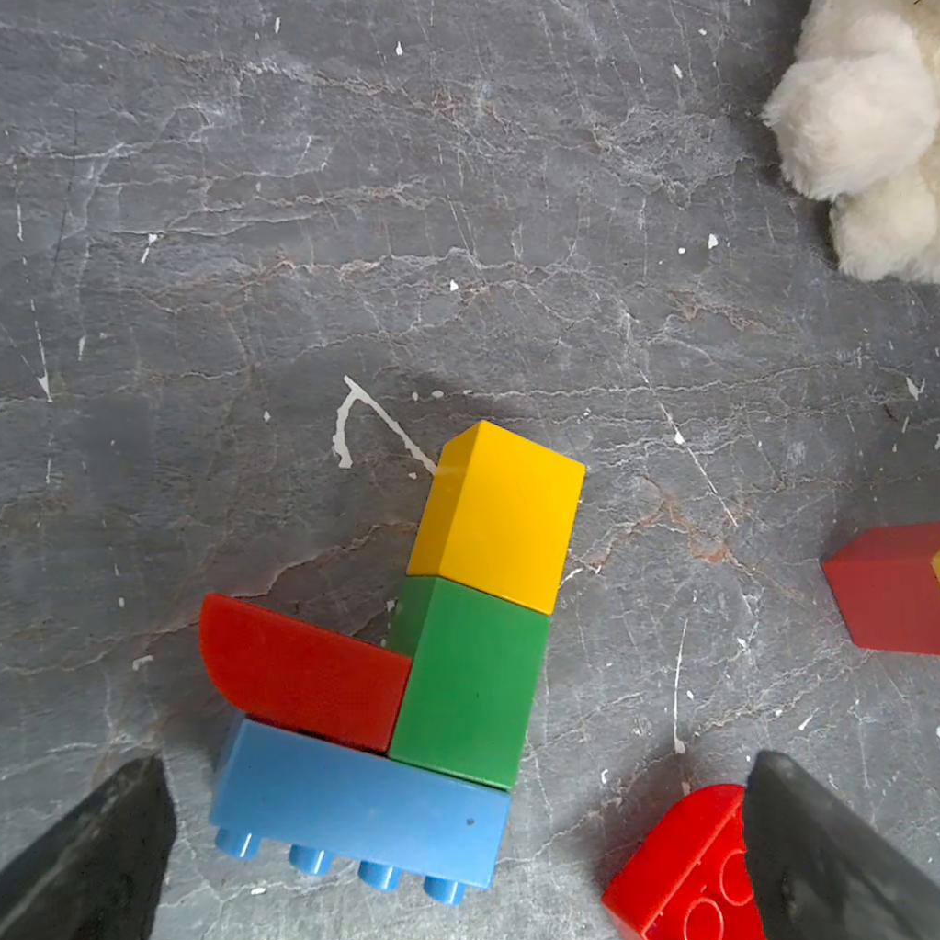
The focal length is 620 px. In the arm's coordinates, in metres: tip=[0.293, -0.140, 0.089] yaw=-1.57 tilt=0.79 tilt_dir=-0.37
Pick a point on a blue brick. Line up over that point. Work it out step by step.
Blue brick: at (358, 810)
Where the gripper would land: (386, 746)
Offset right in the image ≈ -0.006 m
Offset up in the image ≈ -0.012 m
Image right, in the arm's axes = (cos(yaw), sin(yaw)) = (cos(-1.57), sin(-1.57)) = (0.001, -1.000)
Image up, in the arm's axes = (-sin(yaw), cos(yaw)) = (1.000, 0.001)
Move = offset right × image right + offset up × image up = -0.006 × (0.001, -1.000) + (-0.012) × (1.000, 0.001) = (-0.012, 0.006) m
Target = tip + move = (0.293, -0.140) + (-0.012, 0.006) = (0.281, -0.134) m
Distance to move = √((-0.012)² + 0.006²) = 0.013 m
Lined up before the move (within 0.02 m)? 0.013 < 0.02, so yes
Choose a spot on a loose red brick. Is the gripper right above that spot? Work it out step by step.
Loose red brick: at (682, 899)
Where the gripper would land: (386, 746)
Offset right in the image ≈ 0.086 m
Offset up in the image ≈ -0.043 m
Image right, in the arm's axes = (cos(yaw), sin(yaw)) = (cos(-1.57), sin(-1.57)) = (0.001, -1.000)
Image up, in the arm's axes = (-sin(yaw), cos(yaw)) = (1.000, 0.001)
Move = offset right × image right + offset up × image up = 0.086 × (0.001, -1.000) + (-0.043) × (1.000, 0.001) = (-0.043, -0.086) m
Target = tip + move = (0.293, -0.140) + (-0.043, -0.086) = (0.250, -0.226) m
Distance to move = √((-0.043)² + (-0.086)²) = 0.096 m
Lined up (within 0.02 m)? 0.096 ≥ 0.02, so no
